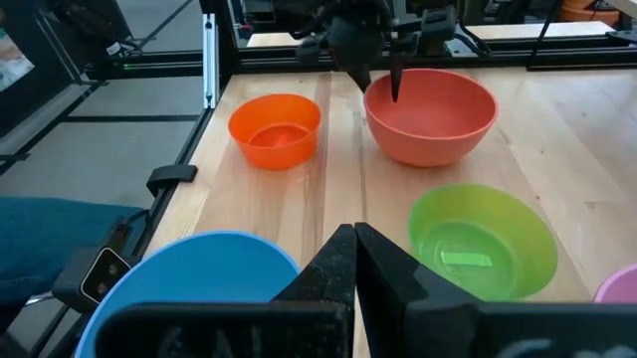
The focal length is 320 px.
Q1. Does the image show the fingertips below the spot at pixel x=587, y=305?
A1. no

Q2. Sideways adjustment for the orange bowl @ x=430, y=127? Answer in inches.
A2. 5.2 in to the right

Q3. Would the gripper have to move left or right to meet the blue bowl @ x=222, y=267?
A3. left

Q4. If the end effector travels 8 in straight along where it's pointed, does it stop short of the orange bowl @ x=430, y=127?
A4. yes

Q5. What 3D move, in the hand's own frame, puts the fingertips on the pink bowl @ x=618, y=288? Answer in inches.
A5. 7.3 in to the right, 3.3 in down, 3.0 in forward

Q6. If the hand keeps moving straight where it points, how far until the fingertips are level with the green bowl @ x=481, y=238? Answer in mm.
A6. around 176 mm

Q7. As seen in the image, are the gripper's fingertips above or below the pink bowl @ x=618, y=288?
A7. above

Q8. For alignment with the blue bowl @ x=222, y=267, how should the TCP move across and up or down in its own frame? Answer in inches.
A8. 3.5 in to the left, 4.0 in down

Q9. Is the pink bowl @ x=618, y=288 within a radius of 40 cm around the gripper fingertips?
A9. yes

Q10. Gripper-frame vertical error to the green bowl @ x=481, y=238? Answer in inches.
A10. 4.2 in down

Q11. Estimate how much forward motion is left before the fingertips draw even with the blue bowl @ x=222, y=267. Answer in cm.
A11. around 12.4 cm

